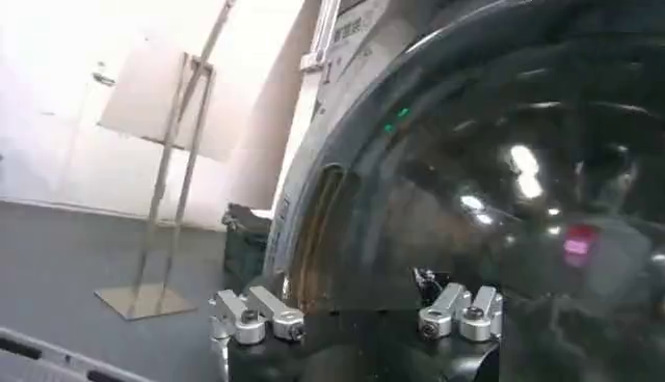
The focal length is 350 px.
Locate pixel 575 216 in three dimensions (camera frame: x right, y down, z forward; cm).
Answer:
(22.9, 1.8, 32.7)

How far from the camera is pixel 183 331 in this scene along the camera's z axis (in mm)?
1285

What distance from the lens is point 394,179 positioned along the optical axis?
396mm

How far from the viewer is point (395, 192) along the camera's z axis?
0.40 m

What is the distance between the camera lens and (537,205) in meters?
0.33

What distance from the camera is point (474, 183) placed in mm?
369

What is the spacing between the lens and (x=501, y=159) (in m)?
0.36

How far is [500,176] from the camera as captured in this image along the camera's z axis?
35.7 centimetres

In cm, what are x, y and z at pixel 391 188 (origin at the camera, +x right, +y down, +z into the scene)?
(6.3, -1.1, 39.7)

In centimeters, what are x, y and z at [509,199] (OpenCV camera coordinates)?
(17.4, 0.2, 34.4)

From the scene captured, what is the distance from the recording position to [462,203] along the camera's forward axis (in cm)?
37.1

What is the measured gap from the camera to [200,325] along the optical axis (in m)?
1.38
